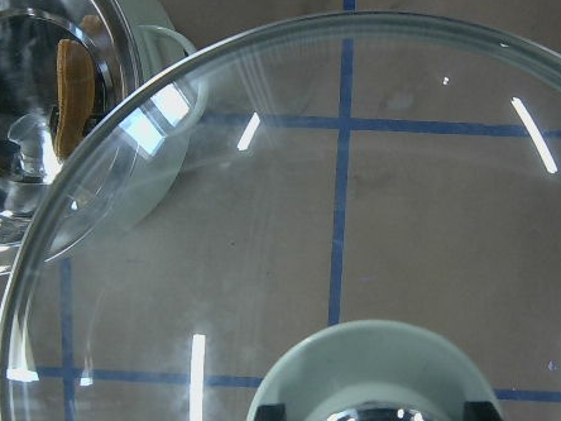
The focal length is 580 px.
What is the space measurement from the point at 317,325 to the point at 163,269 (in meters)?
0.144

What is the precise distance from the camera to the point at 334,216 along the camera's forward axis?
502 millimetres

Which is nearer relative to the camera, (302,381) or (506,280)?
(302,381)

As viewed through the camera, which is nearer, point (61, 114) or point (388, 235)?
point (61, 114)

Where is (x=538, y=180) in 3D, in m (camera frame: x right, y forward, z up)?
(0.217, 0.474, 0.026)

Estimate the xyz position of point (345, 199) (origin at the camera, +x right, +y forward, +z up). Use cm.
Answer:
(5.6, 49.7, 1.0)

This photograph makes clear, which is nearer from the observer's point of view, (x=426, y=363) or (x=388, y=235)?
(x=426, y=363)

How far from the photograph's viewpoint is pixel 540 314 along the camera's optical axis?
0.497 meters

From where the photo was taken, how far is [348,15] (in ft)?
0.576

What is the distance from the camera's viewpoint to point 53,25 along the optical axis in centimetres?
46.2

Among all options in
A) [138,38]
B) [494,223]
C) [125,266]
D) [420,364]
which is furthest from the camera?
[494,223]

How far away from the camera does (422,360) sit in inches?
5.79

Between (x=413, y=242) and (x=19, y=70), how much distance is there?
0.346 m

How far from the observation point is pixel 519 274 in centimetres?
49.3

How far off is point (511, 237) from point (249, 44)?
378mm

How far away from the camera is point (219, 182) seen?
0.442 meters

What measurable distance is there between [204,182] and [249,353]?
0.150 m

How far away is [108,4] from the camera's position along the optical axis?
366mm

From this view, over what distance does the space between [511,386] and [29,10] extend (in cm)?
50.5

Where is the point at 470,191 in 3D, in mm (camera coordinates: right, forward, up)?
(161, 484, 16)

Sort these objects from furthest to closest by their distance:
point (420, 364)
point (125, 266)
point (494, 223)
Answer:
point (494, 223)
point (125, 266)
point (420, 364)

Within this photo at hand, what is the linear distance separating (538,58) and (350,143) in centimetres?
31.8

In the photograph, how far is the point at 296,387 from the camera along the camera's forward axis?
0.151 m
